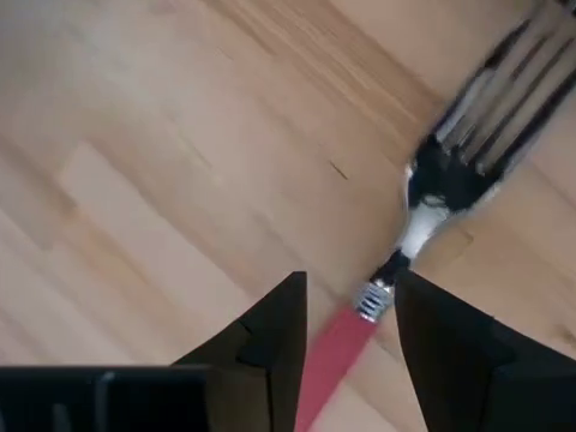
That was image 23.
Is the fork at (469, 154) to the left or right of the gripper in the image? Right.
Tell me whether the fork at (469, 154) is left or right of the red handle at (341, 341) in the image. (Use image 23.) Right.
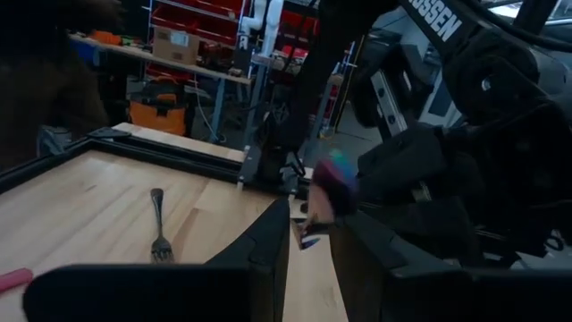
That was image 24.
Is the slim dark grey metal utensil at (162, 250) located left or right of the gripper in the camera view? Left.
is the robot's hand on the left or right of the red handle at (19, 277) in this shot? Right.
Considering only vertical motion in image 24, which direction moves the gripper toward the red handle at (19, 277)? Down.
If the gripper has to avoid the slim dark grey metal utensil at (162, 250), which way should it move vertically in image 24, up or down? Up.
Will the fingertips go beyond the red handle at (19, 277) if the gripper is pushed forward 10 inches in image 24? Yes.
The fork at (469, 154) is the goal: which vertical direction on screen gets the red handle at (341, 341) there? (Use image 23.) Up.
